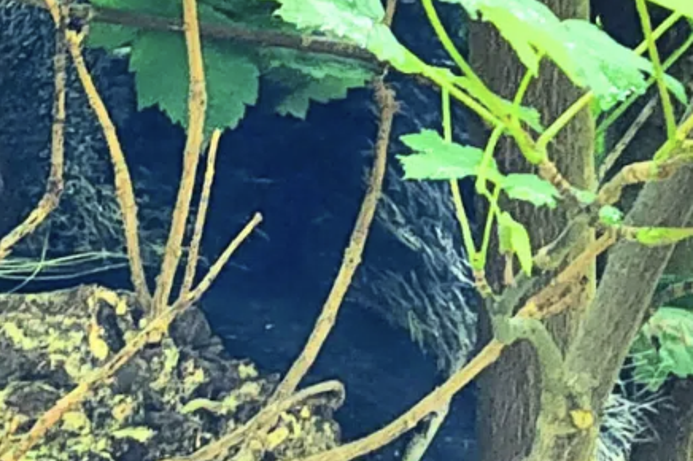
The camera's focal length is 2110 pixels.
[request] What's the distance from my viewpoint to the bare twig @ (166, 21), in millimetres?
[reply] ~882 millimetres
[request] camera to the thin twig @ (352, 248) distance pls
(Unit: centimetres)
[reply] ~86 centimetres
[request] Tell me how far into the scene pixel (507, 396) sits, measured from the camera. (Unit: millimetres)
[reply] ~868 millimetres
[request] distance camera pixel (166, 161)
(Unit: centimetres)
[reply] ~111 centimetres
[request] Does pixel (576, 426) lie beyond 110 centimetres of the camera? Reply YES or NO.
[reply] NO
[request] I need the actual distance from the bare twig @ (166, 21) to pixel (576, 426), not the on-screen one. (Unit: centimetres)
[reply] ~24 centimetres
